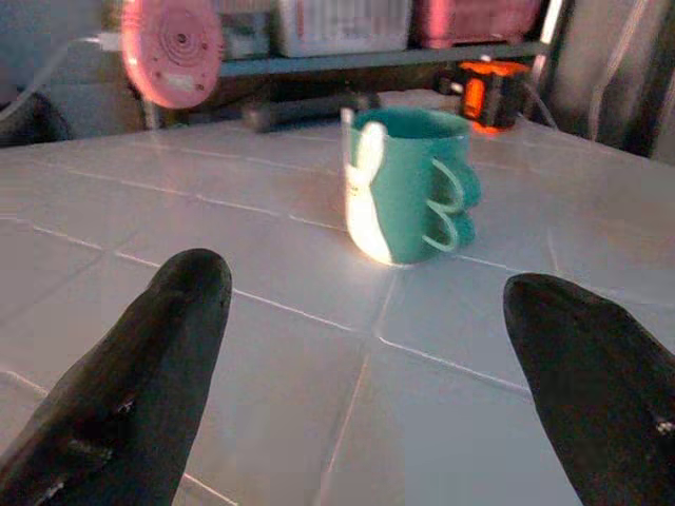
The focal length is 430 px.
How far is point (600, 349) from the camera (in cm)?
6.9
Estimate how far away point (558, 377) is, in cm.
8.0
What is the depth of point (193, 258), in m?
0.090
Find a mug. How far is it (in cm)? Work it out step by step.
Position in the image: (413, 187)
Edge pixels: (346, 187), (479, 184)
Apparent size = √((479 - 346)² + (187 - 184)²) = 133 px
True size ≈ 8.6 cm
Depth = focal length × true size / apparent size = 430 × 8.6 / 133 = 27.8 cm
